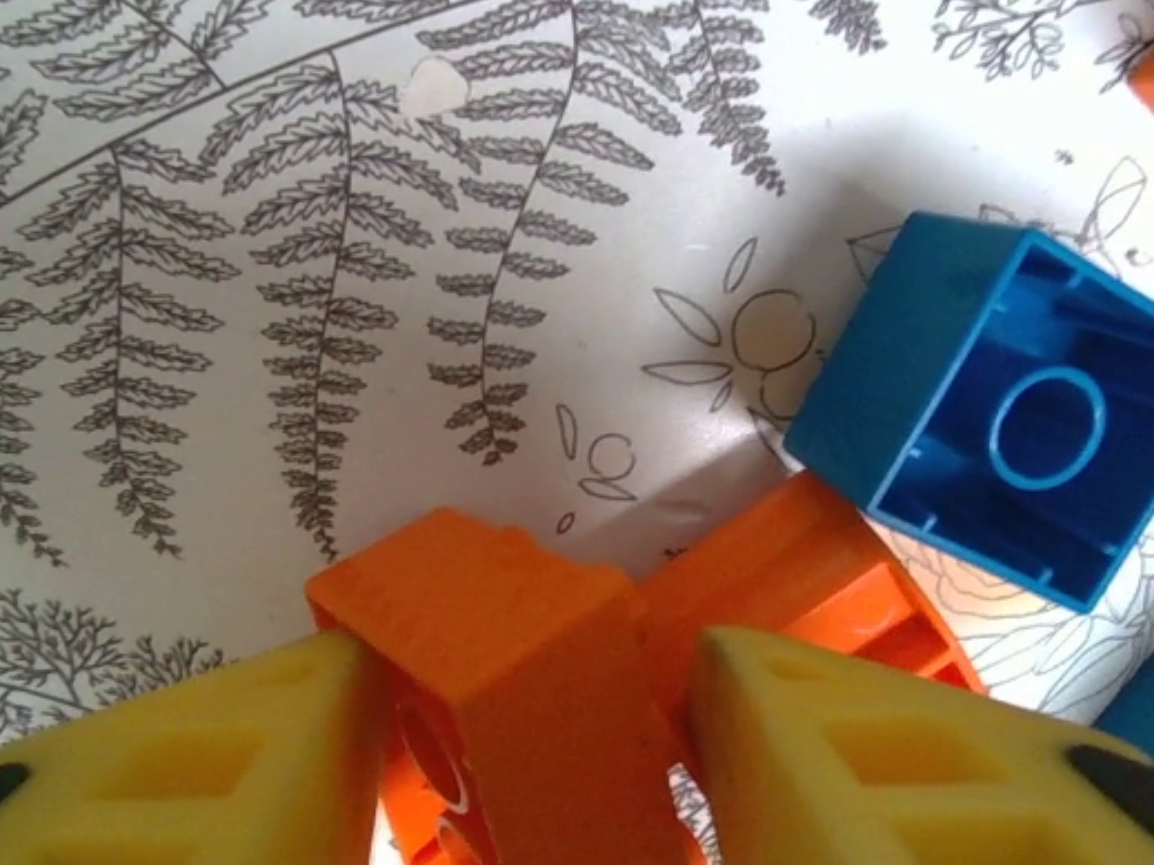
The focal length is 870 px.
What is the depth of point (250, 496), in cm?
9.9
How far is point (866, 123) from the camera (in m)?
0.100
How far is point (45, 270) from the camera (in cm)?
9.0
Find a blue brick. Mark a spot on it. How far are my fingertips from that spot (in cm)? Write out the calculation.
Where the fingertips would meet: at (542, 663), depth ~ 9.4 cm
Blue brick: at (1010, 405), depth ~ 9.4 cm
Ahead = object depth - fingertip depth = 9.4 - 9.4 = 0.0 cm
Right of the fingertips ~ 5.1 cm
Down from the fingertips ~ -2.8 cm
Total distance = sqrt(ahead**2 + right**2 + down**2) = sqrt(0.0**2 + 5.1**2 + (-2.8)**2) = 5.8 cm
